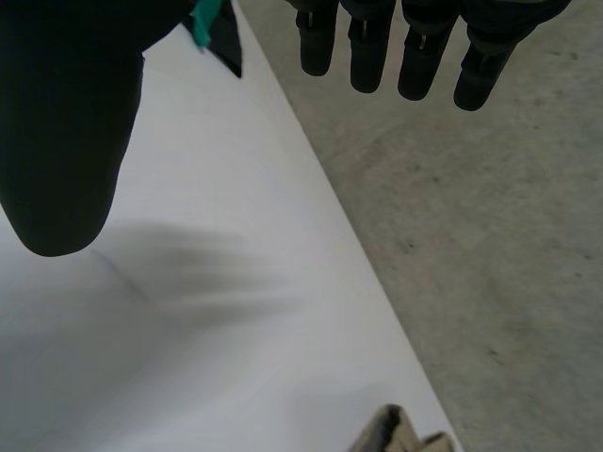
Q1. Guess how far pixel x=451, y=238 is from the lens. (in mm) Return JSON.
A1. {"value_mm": 601}

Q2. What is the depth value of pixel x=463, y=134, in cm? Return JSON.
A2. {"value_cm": 61.2}

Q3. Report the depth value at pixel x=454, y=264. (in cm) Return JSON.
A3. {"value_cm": 59.5}

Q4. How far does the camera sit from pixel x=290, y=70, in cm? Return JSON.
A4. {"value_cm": 79.3}

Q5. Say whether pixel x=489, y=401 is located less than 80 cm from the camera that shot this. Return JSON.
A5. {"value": true}

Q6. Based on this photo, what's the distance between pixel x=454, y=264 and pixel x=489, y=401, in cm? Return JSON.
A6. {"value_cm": 20.9}

